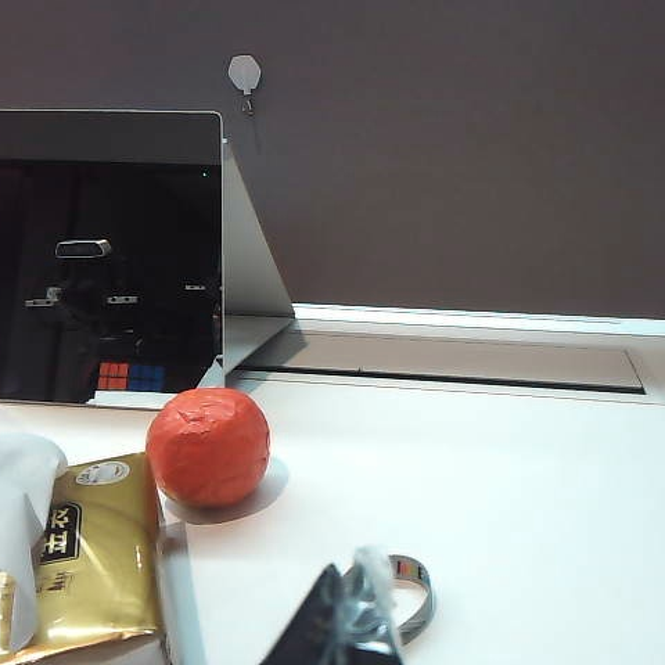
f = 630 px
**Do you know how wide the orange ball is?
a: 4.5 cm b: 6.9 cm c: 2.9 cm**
b

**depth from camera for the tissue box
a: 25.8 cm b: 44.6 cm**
a

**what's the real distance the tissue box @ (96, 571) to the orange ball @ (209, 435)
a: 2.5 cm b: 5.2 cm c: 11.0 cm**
c

